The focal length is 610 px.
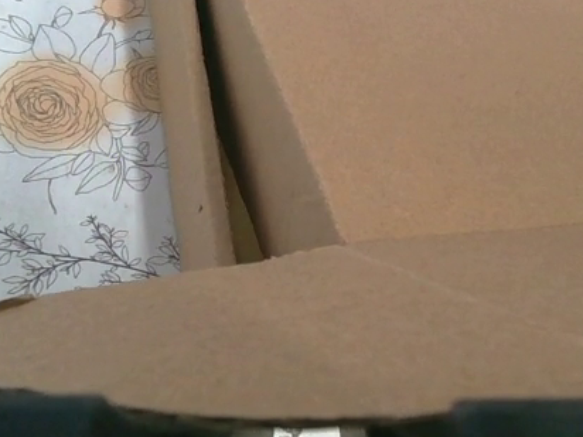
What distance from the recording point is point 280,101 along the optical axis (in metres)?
0.137

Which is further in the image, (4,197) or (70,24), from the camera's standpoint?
(70,24)

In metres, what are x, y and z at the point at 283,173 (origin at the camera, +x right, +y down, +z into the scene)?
(-0.002, -0.010, 0.135)

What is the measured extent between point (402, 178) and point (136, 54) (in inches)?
5.96

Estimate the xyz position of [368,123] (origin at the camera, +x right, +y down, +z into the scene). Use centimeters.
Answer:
(1.8, -2.1, 13.7)

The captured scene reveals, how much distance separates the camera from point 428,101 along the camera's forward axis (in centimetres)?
14.6

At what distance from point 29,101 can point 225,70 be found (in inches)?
3.73

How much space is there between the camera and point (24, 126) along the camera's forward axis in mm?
215

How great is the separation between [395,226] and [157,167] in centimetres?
12.7

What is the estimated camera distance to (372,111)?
13.9cm

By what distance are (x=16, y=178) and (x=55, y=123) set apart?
25 mm

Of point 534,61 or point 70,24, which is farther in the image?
point 70,24

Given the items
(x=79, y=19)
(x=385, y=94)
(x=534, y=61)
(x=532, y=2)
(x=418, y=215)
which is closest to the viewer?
(x=418, y=215)

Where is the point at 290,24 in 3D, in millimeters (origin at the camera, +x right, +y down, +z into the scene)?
(0, -49, 154)

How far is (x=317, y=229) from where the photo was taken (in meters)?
0.122

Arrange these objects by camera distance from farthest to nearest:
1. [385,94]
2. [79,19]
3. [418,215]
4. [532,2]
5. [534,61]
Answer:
[79,19] > [532,2] > [534,61] > [385,94] > [418,215]

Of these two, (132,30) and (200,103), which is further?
(132,30)

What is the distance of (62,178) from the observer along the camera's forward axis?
212 mm

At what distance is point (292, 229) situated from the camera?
0.432ft

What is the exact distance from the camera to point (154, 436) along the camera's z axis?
4.3 cm

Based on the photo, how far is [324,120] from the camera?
134mm

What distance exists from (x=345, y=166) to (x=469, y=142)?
1.29 inches

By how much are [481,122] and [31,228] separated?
0.477ft
